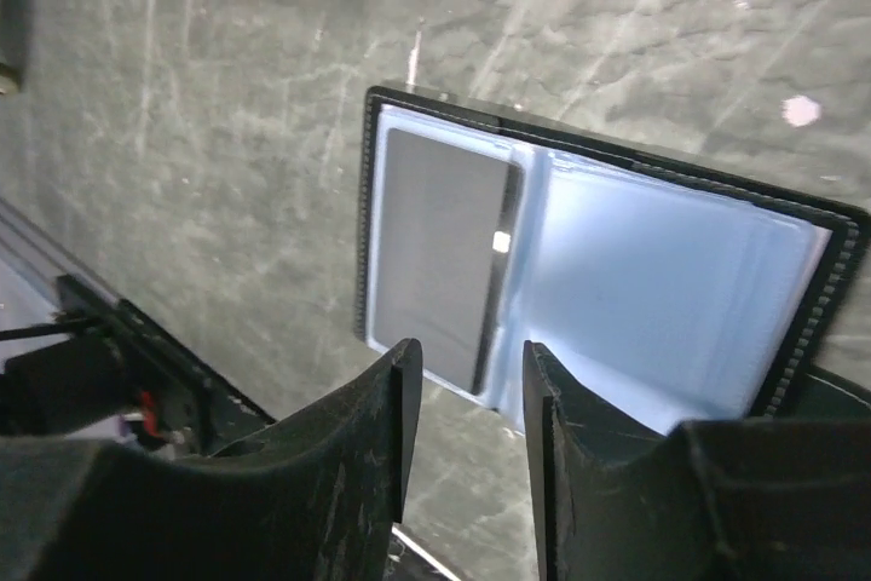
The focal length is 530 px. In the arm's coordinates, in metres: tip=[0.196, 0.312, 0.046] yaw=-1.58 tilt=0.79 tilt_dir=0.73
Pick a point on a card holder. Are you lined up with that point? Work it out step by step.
Card holder: pixel (574, 242)
Spot straight below the gripper: (526, 322)
Offset right in the image: about 0.015 m
Offset up in the image: about 0.029 m
Image right, in the arm's axes = (cos(yaw), sin(yaw)) = (cos(-1.58), sin(-1.58)) = (-0.009, -1.000)
Image up, in the arm's axes = (-sin(yaw), cos(yaw)) = (1.000, -0.009)
Move = offset right * image right + offset up * image up = 0.015 * (-0.009, -1.000) + 0.029 * (1.000, -0.009) = (0.029, -0.015) m
New position = tip + move = (0.196, 0.312) + (0.029, -0.015) = (0.225, 0.297) m
Length of the move = sqrt(0.029^2 + (-0.015)^2) = 0.033 m
Lined up (within 0.02 m)? 0.033 >= 0.02, so no
